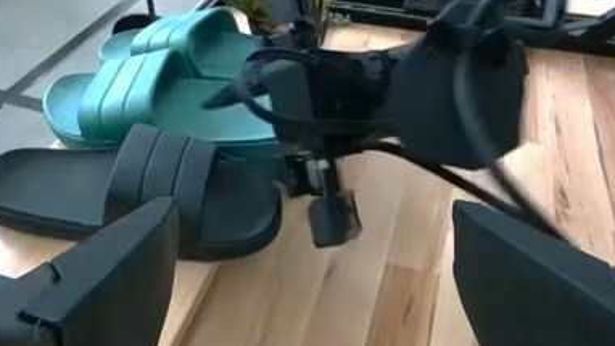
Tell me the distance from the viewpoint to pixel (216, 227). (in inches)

Roughly 15 inches.

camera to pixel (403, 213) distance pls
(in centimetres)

Roughly 48 centimetres.

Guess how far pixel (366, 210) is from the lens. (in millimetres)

Roughly 485 millimetres.

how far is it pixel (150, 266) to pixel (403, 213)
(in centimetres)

Roughly 41 centimetres.

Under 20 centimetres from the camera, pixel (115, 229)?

Yep.

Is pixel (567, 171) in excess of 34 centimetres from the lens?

Yep.

